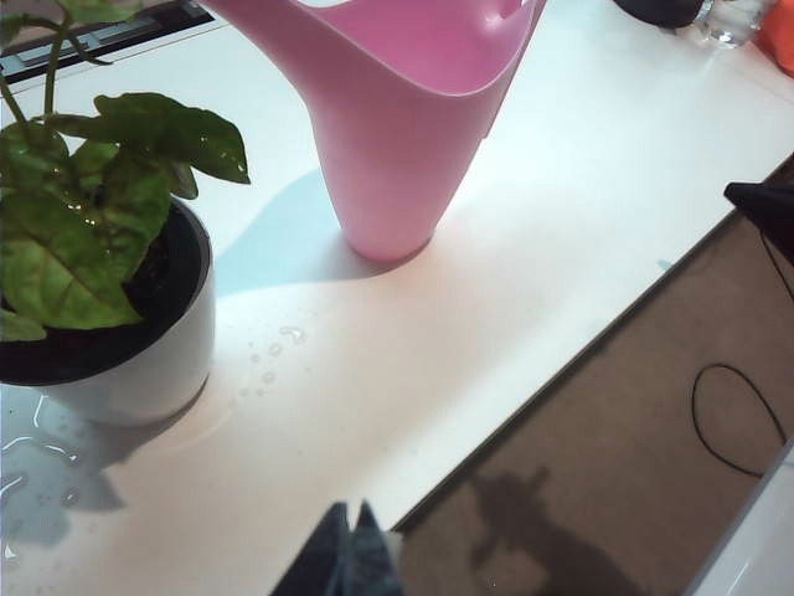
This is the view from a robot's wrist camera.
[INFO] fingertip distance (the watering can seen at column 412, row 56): 15 inches
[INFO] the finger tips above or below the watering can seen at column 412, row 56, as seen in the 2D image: below
